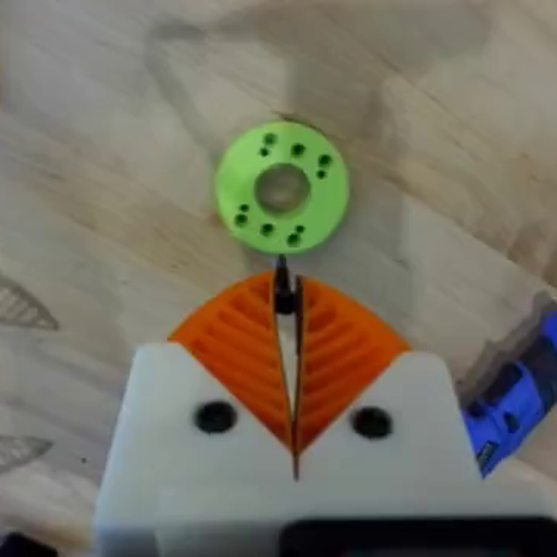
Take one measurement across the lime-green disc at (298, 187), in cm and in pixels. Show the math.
Actual size ~ 8.7 cm
Opposite edges: (215, 187), (347, 187)
Size in the image = 347 - 215 = 132 px
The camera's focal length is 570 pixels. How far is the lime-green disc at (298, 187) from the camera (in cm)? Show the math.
Depth = focal length * actual size / size in the image = 570 * 8.7 / 132 = 37.6 cm
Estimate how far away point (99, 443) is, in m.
0.452
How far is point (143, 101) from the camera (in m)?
0.368
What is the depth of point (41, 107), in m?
0.365
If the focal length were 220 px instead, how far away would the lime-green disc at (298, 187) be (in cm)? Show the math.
Depth = focal length * actual size / size in the image = 220 * 8.7 / 132 = 14.5 cm
